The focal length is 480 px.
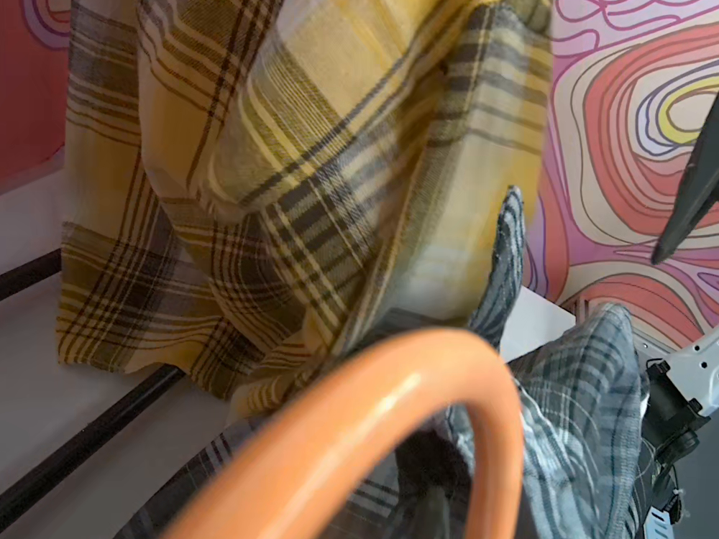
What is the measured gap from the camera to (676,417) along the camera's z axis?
0.452m

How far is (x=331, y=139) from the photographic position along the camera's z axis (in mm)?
159

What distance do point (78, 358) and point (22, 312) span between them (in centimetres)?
7.0

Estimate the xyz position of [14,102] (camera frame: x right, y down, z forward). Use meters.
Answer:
(-0.365, -0.172, 0.594)

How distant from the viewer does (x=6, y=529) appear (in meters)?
0.366

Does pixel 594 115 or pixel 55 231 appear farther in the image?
pixel 594 115

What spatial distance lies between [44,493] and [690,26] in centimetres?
80.5

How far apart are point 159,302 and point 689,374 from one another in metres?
0.538

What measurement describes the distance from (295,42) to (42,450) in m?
0.395

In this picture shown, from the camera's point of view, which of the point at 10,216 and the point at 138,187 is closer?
the point at 138,187

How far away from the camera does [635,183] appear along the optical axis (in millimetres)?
679

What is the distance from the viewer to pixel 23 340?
0.478m

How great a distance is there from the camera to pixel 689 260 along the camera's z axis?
0.703 m

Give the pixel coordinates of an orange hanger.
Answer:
(290, 449)

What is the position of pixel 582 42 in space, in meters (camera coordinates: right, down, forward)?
(0.315, -0.300, 0.622)

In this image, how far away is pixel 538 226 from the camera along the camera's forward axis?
776 mm

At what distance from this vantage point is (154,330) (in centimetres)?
50.2

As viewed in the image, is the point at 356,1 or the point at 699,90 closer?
the point at 356,1
